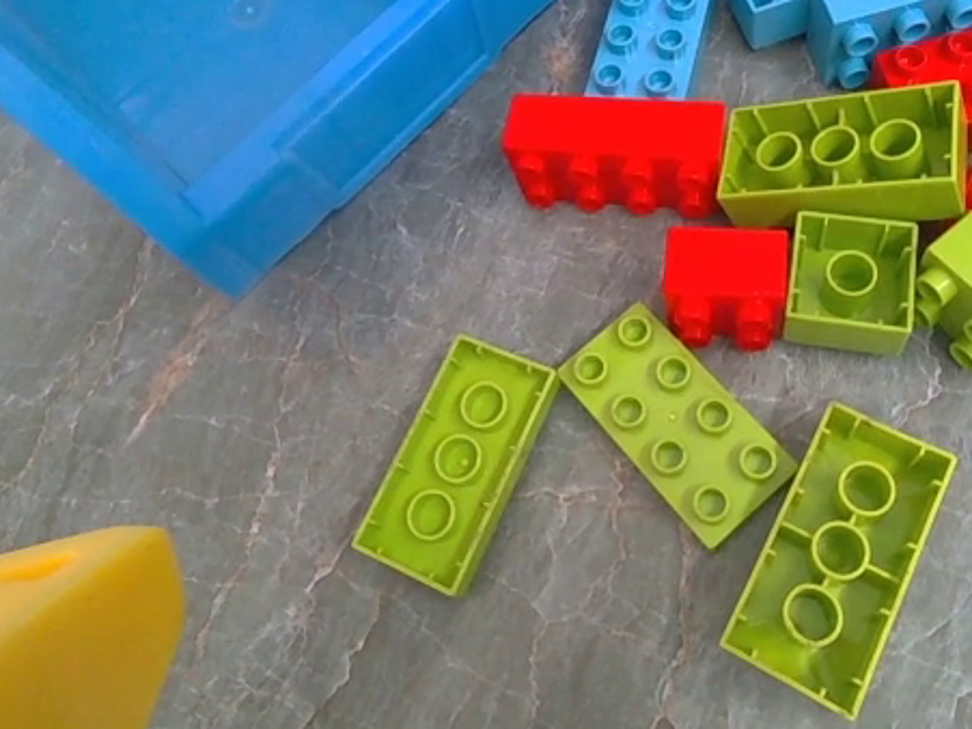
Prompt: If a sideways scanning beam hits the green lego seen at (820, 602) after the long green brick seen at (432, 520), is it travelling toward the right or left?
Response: right

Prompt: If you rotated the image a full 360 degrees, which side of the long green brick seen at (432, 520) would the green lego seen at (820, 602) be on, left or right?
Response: right

